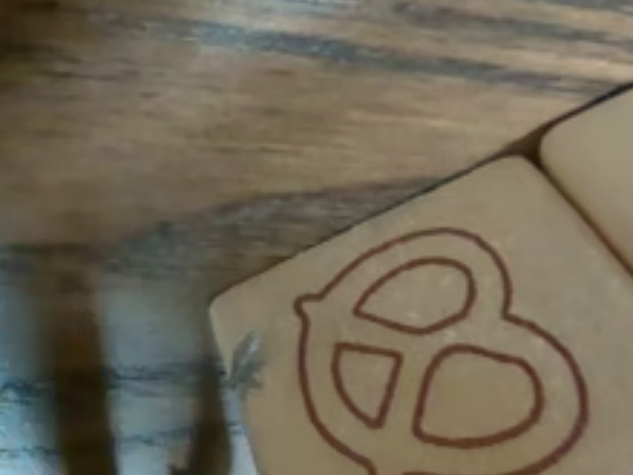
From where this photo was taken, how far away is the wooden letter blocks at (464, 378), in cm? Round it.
7 centimeters

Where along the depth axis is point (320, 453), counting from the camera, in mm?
72 millimeters

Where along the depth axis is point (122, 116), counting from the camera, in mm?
67 millimeters

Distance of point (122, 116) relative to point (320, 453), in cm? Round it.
3 centimeters

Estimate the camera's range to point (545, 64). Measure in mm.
76 millimeters

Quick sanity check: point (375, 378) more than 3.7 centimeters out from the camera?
yes

